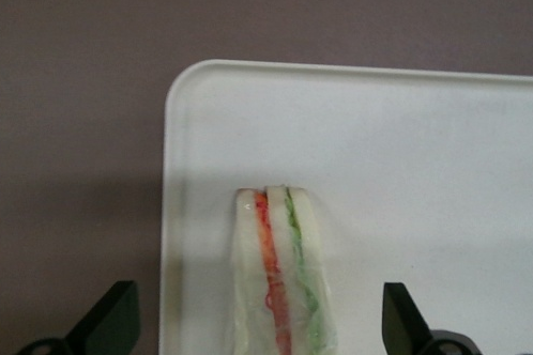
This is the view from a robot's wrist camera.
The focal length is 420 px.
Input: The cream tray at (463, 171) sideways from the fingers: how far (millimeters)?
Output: 132 mm to the right
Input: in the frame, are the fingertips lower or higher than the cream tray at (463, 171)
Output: lower
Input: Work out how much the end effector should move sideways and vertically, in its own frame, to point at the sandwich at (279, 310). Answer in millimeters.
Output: 4 mm to the right, 50 mm down
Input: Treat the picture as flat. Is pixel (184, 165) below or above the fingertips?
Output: above
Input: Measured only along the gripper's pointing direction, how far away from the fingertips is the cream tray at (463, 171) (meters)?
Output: 0.133 m
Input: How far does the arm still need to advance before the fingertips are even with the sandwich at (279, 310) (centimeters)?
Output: 7.0 cm
